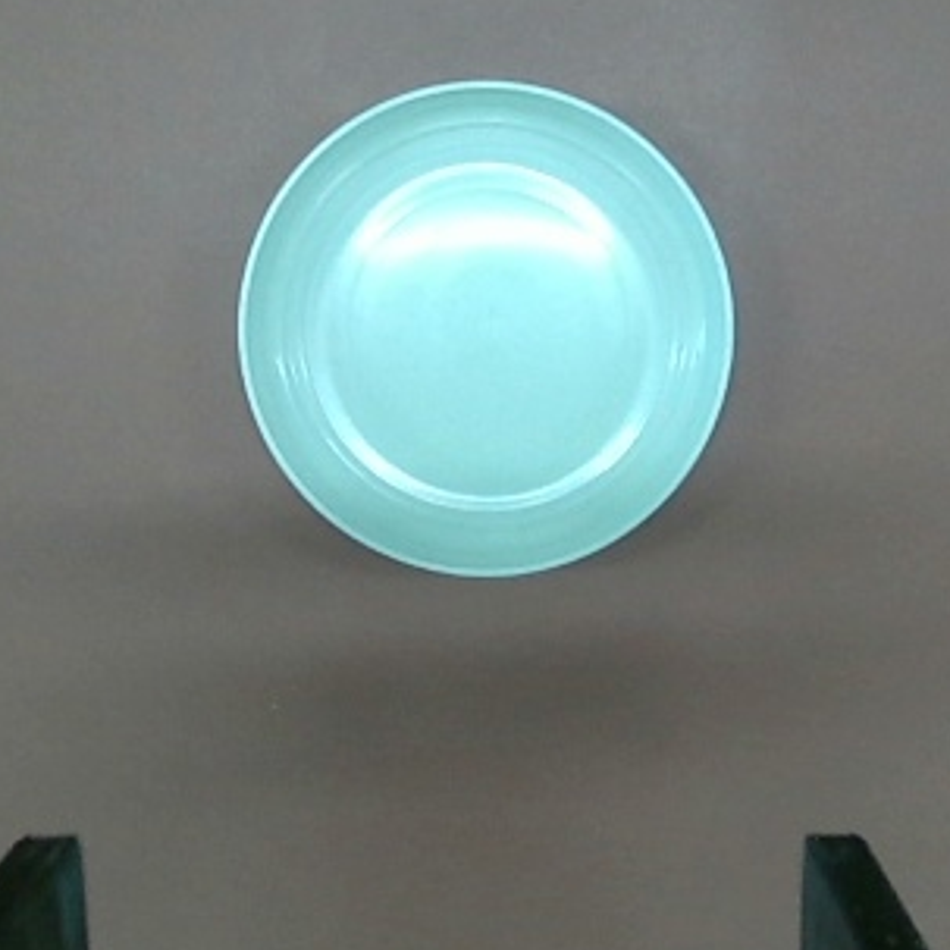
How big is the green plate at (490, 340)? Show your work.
Real span ≈ 19.8 cm
Opposite edges: (311, 503), (660, 155)
Span in pixels = √((660 - 311)² + (503 - 155)²) = 493 px
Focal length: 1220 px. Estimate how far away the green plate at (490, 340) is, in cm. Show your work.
Distance from the camera = focal length × real span / span in pixels = 1220 × 19.8 / 493 = 49.0 cm
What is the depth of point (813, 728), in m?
0.527
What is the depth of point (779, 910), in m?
0.533
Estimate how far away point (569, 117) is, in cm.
48.6
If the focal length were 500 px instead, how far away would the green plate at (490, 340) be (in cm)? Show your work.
Distance from the camera = focal length × real span / span in pixels = 500 × 19.8 / 493 = 20.1 cm
